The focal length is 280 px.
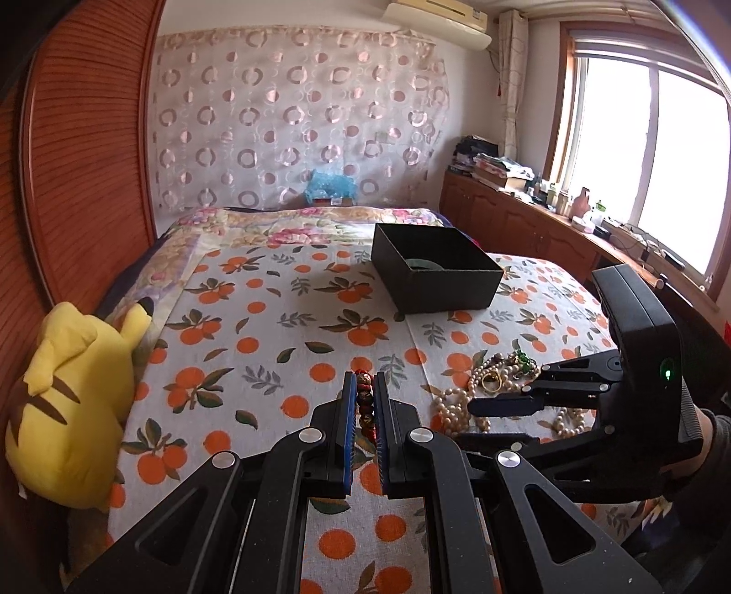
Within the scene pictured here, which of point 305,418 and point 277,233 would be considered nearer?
point 305,418

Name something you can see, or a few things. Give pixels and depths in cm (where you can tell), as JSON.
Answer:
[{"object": "yellow plush toy", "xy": [69, 402]}, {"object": "orange-print spread", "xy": [274, 329], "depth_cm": 26.5}, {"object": "red cord bracelet", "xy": [366, 402]}, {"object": "open black box", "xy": [434, 279], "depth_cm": 28.4}, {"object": "wooden headboard", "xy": [82, 183]}]

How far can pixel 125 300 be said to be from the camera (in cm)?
57.3

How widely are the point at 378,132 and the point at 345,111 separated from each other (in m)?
0.303

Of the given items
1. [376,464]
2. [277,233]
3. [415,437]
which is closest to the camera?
[415,437]

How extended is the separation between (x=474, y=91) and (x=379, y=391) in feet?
8.758

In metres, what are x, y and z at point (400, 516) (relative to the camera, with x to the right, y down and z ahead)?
(0.023, 0.130, 0.142)

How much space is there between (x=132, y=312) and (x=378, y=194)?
6.594 ft

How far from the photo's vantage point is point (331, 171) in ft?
6.460

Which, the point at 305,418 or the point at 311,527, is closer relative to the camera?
the point at 311,527

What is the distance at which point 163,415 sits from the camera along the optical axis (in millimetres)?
169

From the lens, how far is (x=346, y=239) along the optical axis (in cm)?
117.3

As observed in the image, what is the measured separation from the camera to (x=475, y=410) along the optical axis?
193mm

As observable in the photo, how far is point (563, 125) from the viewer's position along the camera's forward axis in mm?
1323

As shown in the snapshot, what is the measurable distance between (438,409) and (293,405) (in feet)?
0.378

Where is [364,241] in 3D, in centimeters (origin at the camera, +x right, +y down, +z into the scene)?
(-0.2, -29.1, 117.0)

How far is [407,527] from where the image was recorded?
13.6cm

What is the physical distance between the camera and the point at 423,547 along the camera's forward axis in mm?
125
